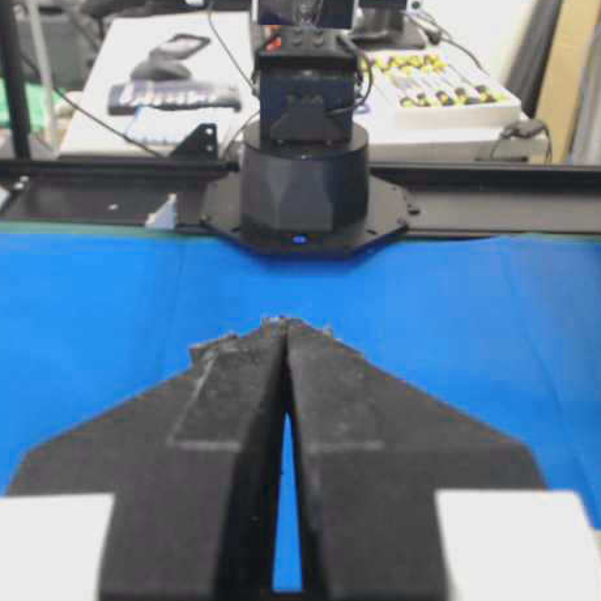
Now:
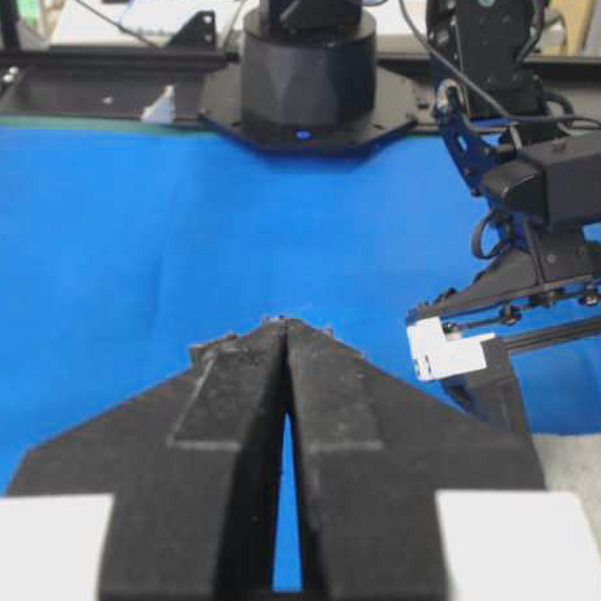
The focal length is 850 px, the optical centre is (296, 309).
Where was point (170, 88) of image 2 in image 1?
[173, 195]
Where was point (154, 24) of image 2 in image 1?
[158, 134]
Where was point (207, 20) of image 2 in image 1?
[208, 132]
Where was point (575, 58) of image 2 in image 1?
[558, 166]
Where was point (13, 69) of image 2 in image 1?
[24, 178]
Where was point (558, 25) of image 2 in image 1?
[542, 134]
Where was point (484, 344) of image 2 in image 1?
hidden
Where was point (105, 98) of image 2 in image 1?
[110, 205]
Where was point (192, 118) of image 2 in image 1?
[194, 224]
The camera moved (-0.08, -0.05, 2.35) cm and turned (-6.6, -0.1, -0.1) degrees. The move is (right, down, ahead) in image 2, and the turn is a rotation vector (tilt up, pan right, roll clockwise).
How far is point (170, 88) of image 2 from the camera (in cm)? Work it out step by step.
Same point in image 1: (173, 195)
Lens distortion: small
With the camera's turn undone = (173, 195) rotated by (6.6, 0.1, 0.1) degrees = (172, 93)
Disparity in y = 93 - 88 = 5 px, too small to triangulate
Depth by eye ~ 87.3 cm
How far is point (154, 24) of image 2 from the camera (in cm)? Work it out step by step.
Same point in image 1: (158, 134)
Lens distortion: small
With the camera's turn undone = (158, 134) rotated by (6.6, 0.1, 0.1) degrees = (156, 29)
Disparity in y = 29 - 24 = 5 px, too small to triangulate
Depth by eye ~ 109.5 cm
